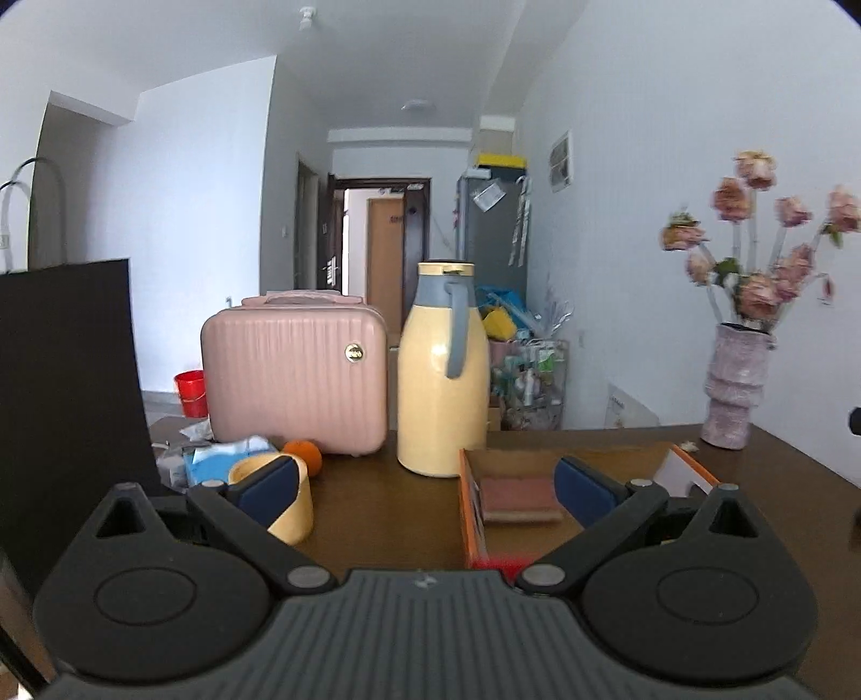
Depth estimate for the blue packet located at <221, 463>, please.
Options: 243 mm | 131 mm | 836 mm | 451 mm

451 mm

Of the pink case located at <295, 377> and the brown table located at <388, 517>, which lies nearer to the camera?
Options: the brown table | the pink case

the brown table

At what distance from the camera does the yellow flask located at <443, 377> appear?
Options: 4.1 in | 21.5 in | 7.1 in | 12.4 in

21.5 in

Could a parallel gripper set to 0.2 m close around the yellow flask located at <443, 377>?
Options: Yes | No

Yes

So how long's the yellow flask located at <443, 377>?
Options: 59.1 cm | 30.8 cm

30.8 cm

